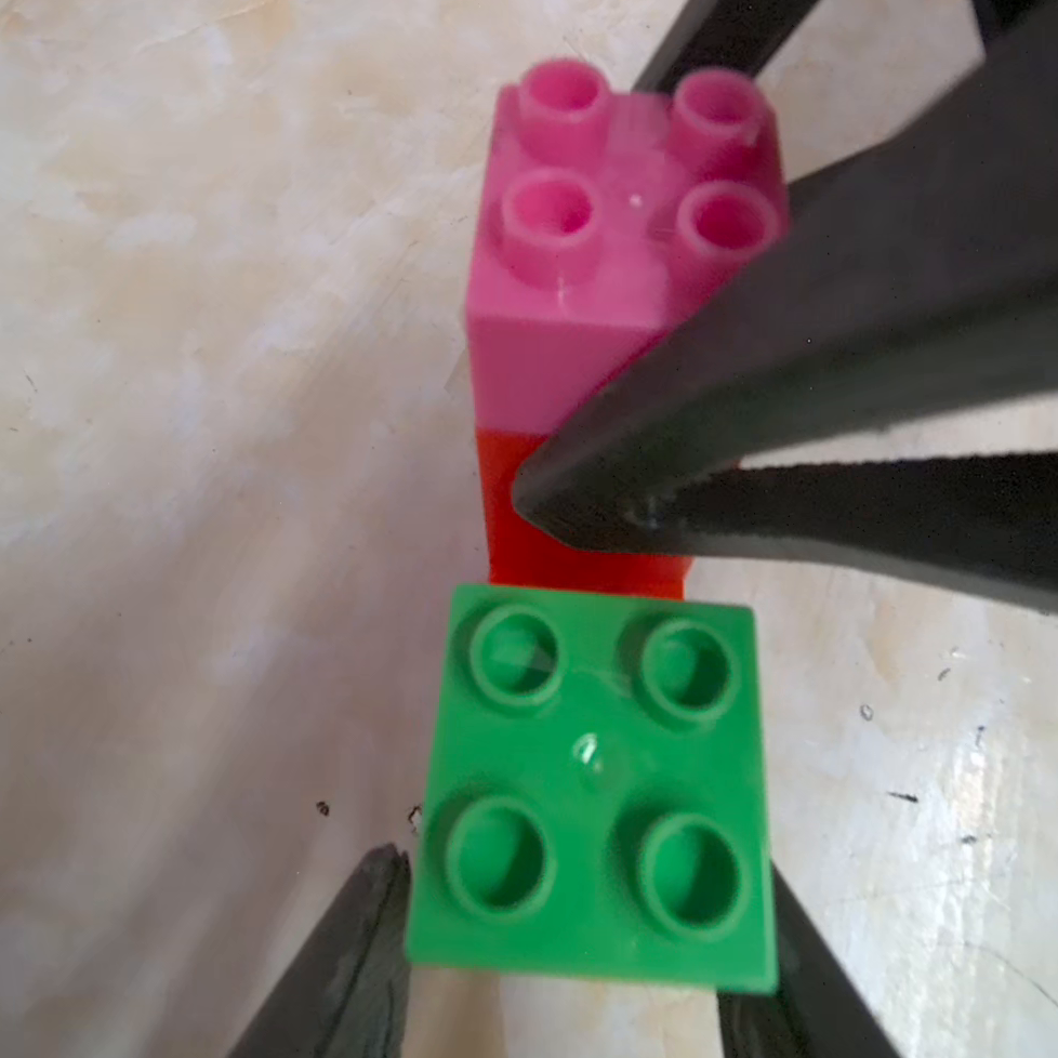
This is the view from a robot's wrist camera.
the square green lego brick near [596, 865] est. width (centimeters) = 3.0
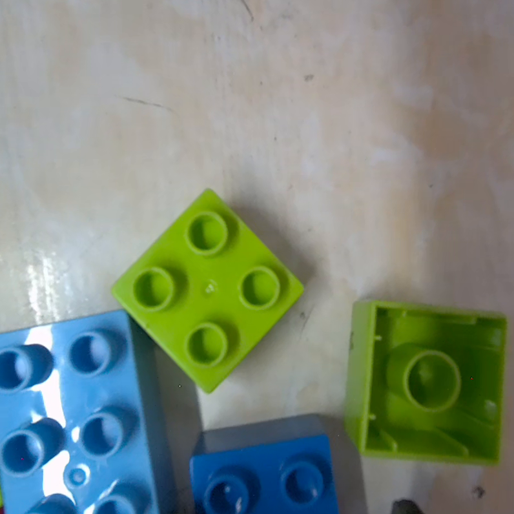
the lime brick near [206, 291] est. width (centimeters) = 3.1
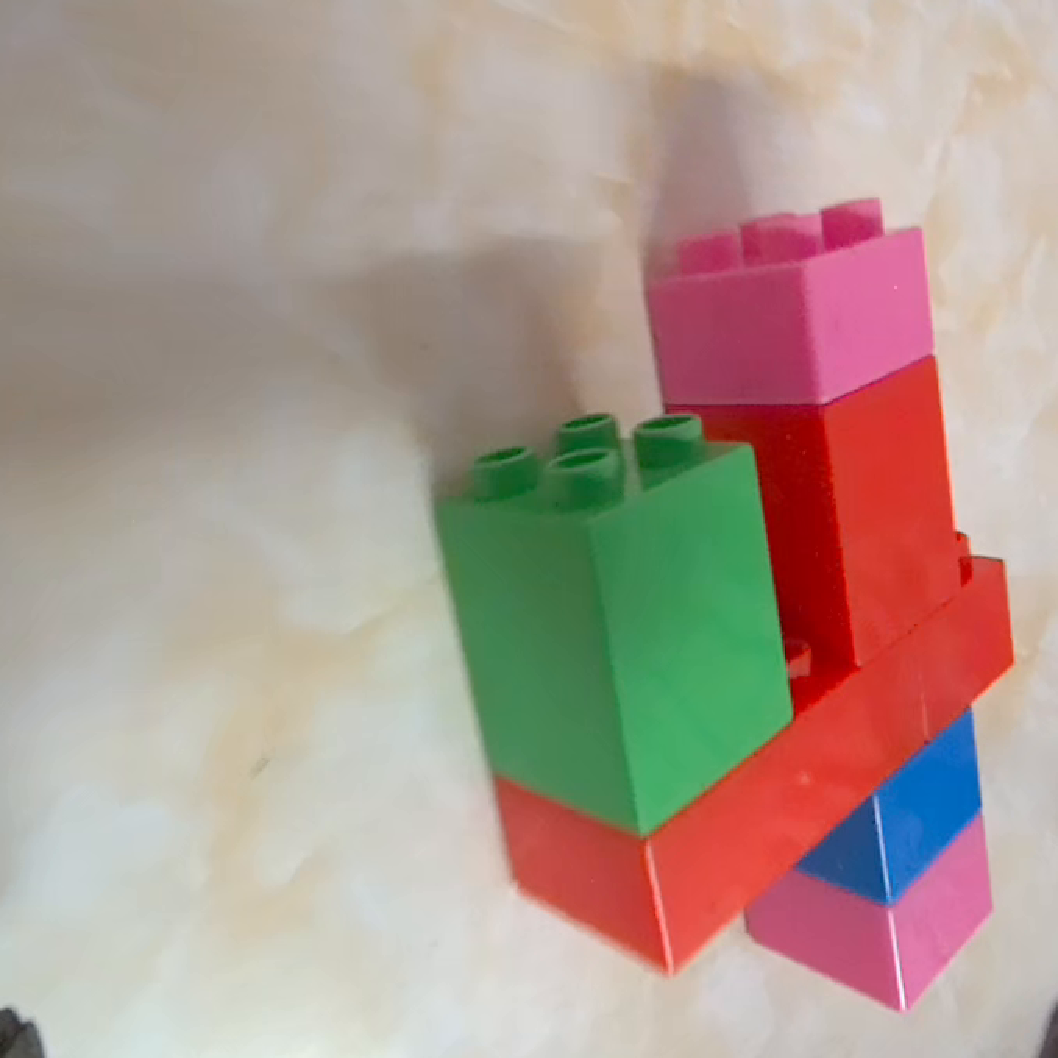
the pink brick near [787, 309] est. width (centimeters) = 3.0
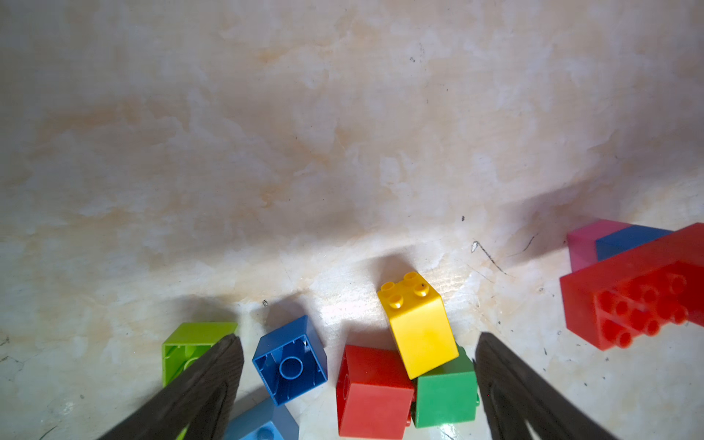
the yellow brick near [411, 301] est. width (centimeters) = 3.1
